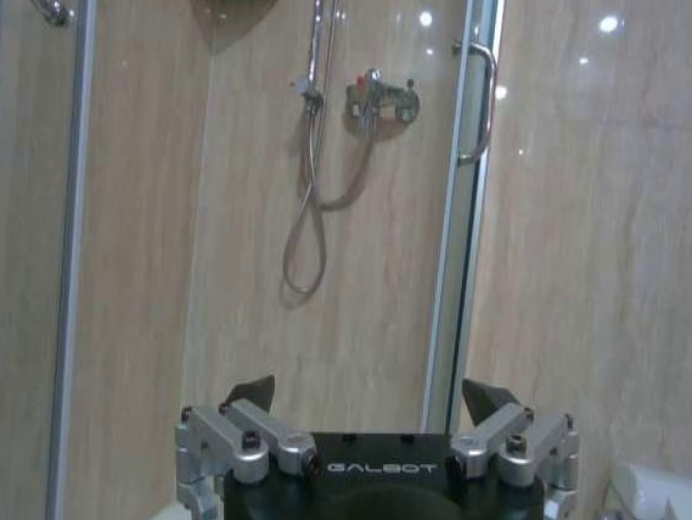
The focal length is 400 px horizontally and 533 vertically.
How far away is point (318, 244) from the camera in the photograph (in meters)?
1.17

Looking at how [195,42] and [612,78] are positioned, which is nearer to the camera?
[612,78]

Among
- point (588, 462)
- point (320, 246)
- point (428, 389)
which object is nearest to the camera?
point (428, 389)

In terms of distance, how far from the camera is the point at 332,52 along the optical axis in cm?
118.7

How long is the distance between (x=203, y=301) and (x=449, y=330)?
0.84m

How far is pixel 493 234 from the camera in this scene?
1.05 metres

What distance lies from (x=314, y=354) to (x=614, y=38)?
3.314 ft

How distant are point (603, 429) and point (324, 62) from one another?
1.05 metres

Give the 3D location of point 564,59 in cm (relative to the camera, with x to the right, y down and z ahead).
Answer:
(56.9, -39.1, 102.3)

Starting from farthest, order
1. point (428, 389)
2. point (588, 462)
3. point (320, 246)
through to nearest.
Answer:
point (320, 246)
point (588, 462)
point (428, 389)

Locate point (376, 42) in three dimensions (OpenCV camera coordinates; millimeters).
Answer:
(89, -476, 1155)

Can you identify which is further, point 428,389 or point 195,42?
point 195,42

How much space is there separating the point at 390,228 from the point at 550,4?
0.60m

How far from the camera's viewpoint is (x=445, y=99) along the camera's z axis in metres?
1.09

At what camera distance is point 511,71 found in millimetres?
1056

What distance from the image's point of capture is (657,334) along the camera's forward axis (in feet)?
3.14

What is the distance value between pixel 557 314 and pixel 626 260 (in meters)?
0.19

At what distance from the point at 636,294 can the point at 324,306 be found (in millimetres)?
806

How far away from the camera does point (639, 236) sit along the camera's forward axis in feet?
3.20

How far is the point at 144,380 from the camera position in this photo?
113.1 cm

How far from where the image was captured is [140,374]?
1.12 metres

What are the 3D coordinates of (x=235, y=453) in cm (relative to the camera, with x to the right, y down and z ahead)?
(-4.3, 5.6, 15.5)

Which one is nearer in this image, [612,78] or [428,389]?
[428,389]
